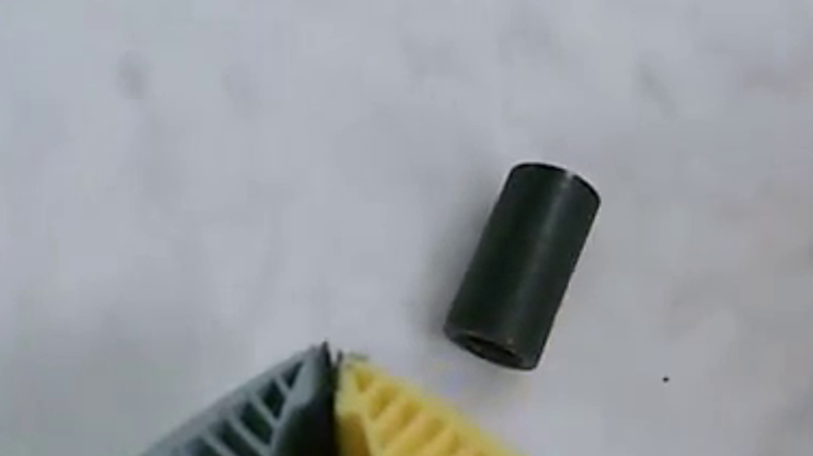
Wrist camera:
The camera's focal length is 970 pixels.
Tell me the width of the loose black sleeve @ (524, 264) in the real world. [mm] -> 17
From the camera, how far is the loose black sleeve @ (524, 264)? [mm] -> 159
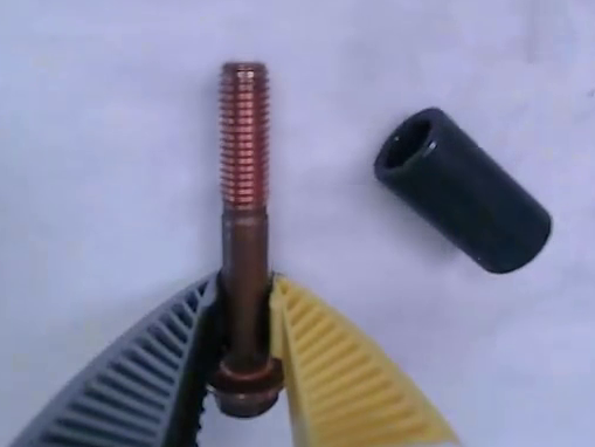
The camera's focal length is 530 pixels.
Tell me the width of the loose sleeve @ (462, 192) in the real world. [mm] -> 19
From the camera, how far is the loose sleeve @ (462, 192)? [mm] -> 109
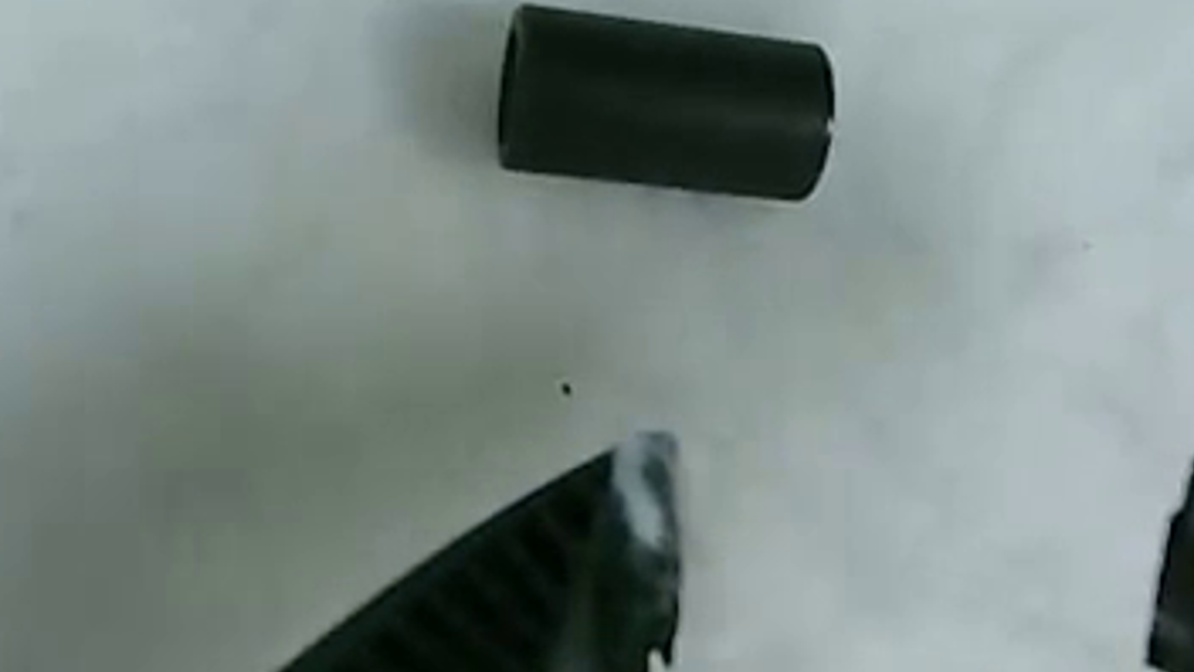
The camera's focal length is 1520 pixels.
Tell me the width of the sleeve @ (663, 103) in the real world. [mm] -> 18
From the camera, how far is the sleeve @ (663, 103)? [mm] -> 163
